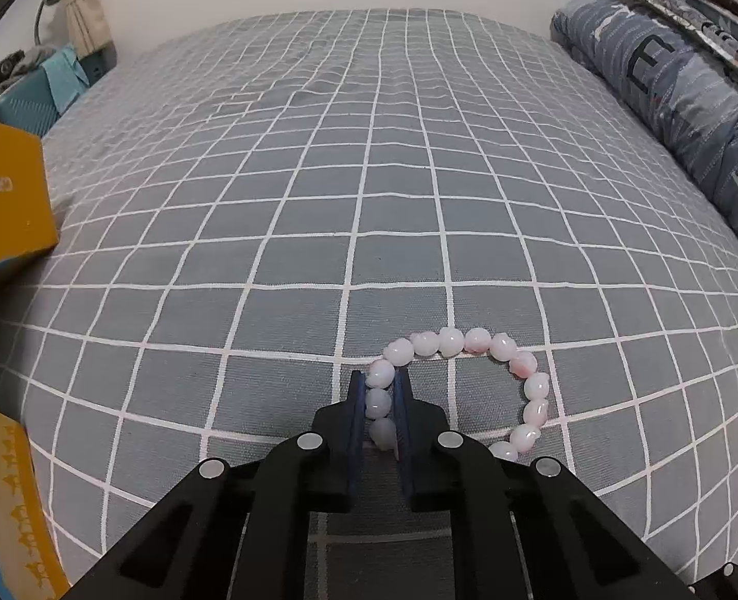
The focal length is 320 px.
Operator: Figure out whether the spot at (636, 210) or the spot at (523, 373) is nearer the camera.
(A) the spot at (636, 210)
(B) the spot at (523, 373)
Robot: B
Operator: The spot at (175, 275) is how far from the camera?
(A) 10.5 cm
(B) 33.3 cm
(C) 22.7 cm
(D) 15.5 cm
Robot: D
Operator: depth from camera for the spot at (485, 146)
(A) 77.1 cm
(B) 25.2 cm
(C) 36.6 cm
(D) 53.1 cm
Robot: B
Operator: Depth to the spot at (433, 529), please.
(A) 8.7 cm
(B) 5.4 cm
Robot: A
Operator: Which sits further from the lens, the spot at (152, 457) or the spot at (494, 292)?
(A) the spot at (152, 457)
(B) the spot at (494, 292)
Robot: B
